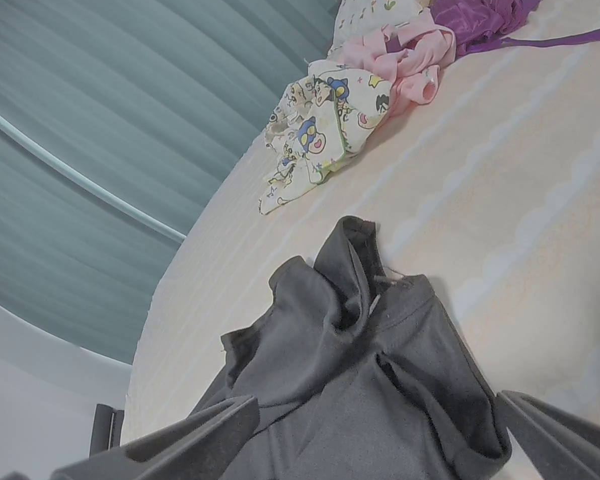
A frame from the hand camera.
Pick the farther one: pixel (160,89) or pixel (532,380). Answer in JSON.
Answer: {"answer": "pixel (160,89)"}
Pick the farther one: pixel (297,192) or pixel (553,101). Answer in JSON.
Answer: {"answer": "pixel (297,192)"}
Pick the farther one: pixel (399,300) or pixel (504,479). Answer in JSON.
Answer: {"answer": "pixel (399,300)"}
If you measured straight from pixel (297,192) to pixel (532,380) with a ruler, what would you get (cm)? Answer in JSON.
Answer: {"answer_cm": 35.9}
